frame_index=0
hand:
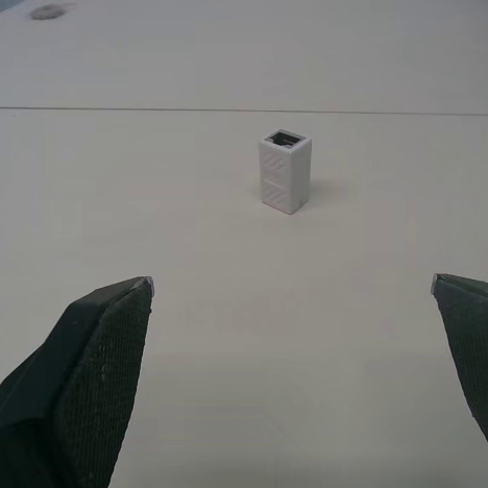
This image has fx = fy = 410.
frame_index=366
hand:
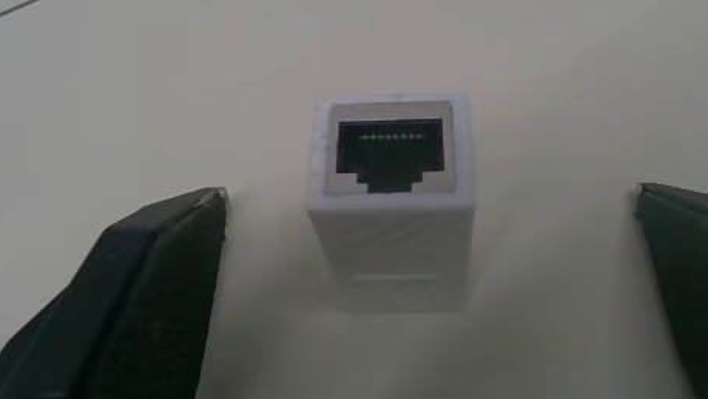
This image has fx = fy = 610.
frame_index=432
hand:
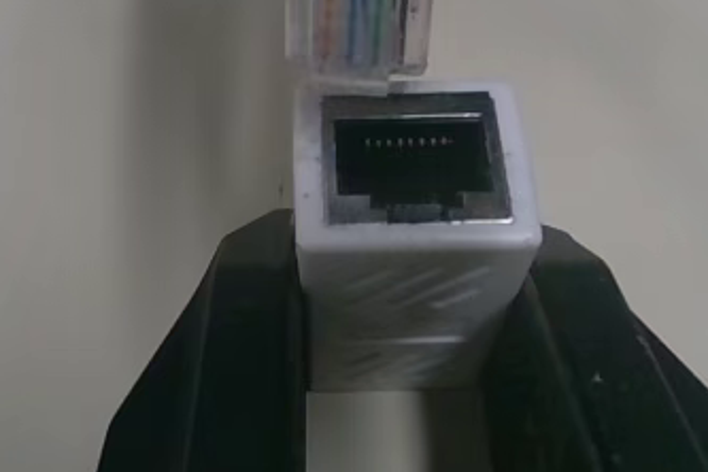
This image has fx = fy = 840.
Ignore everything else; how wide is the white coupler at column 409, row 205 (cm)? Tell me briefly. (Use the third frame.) Roughly 2.1 cm.
